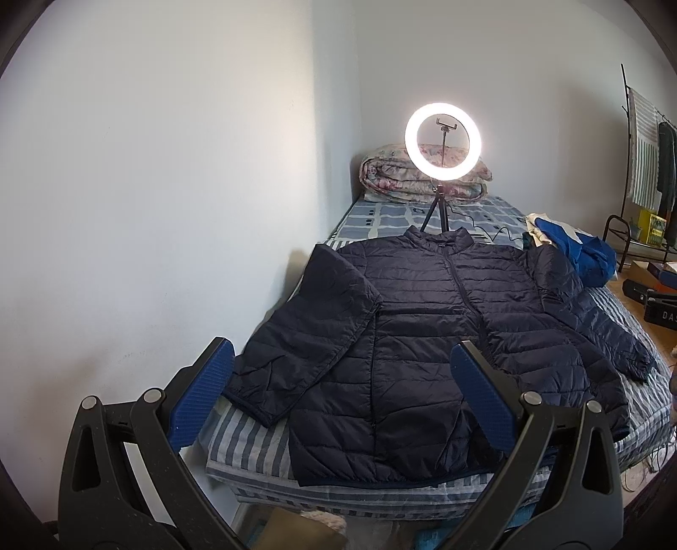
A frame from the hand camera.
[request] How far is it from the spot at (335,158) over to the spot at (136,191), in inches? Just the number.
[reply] 35.7
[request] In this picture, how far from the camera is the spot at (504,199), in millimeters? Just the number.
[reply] 1694
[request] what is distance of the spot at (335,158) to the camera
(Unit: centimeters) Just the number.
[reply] 100.6
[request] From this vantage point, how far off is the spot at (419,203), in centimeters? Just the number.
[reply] 138.1
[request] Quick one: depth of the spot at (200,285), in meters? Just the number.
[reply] 0.328
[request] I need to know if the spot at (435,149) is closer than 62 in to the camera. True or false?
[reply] true
